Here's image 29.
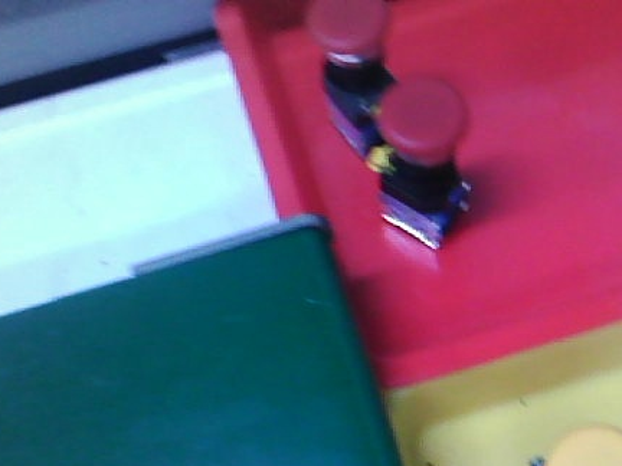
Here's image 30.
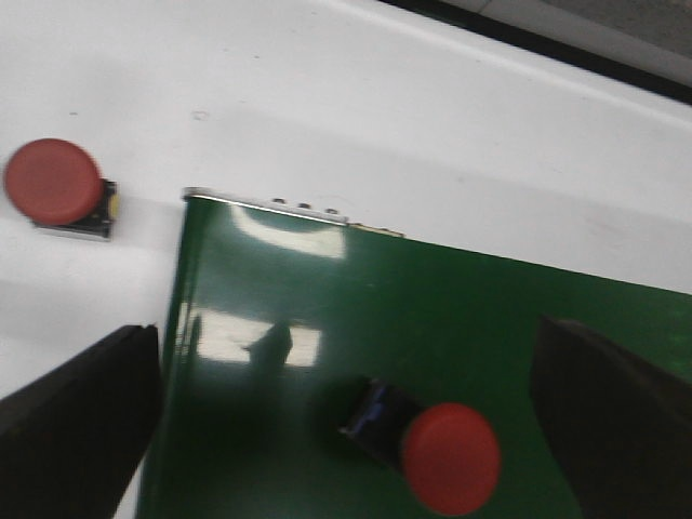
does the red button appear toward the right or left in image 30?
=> left
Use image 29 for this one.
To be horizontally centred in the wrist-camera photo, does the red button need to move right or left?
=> left
